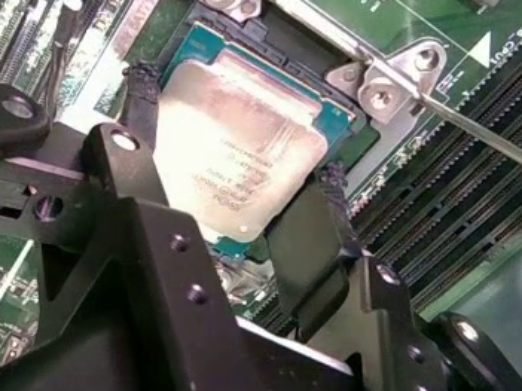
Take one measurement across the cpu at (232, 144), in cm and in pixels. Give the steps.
Actual size ≈ 4.3 cm
Opposite edges: (158, 95), (299, 189)
Apparent size = sqrt((299 - 158)^2 + (189 - 95)^2) = 169 px
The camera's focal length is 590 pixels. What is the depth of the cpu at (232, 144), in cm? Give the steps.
Distance from the camera = focal length * actual size / apparent size = 590 * 4.3 / 169 = 15.0 cm
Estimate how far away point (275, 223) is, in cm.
15.9
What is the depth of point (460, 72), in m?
0.142
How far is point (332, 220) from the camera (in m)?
0.135
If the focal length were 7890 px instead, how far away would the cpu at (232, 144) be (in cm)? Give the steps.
Distance from the camera = focal length * actual size / apparent size = 7890 * 4.3 / 169 = 200.8 cm
